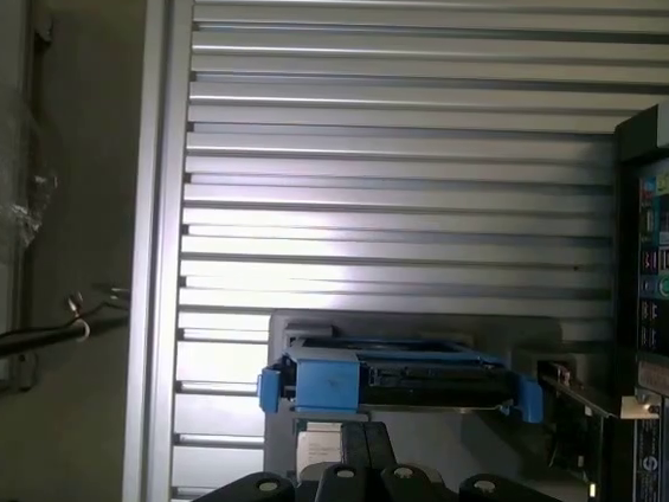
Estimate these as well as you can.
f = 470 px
Q1. Checking: how far is the spot at 538,100 from my camera right now?
A1. ~35.6 cm

Q2. Please tell me the depth of the spot at 85,174 as seen from the camera.
A2. ~118.3 cm

Q3. How far away from the viewer does the spot at 211,390 sit?
A3. ~34.8 cm

Q4. Need depth of the spot at 521,58 from the camera.
A4. ~35.8 cm

